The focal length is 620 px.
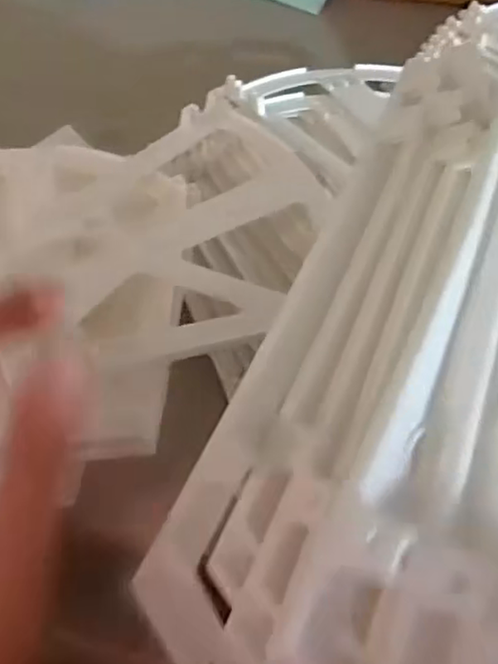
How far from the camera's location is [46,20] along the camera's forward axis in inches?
25.06

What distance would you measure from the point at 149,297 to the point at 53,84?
37.1 centimetres

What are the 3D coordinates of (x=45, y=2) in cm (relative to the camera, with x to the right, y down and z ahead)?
(-24.2, -39.0, 65.0)

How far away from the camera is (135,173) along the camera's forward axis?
1.375ft

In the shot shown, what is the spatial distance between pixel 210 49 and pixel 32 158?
0.33m

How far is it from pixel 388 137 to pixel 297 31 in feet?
1.61

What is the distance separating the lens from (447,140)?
0.27m

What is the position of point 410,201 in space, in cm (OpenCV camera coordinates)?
(6.6, -5.6, 26.3)

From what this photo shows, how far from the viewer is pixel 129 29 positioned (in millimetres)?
666

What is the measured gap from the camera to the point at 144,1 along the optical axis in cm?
68.8

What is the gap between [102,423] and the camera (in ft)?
1.05

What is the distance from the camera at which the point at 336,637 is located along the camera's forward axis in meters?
0.18

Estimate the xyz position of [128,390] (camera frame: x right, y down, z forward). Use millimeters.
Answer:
(-65, 28, 336)

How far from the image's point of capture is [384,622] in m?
0.19

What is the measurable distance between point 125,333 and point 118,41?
45.9 centimetres

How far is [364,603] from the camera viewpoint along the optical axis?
184 millimetres

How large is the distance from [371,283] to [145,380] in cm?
14.3

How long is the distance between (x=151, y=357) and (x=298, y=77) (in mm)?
315
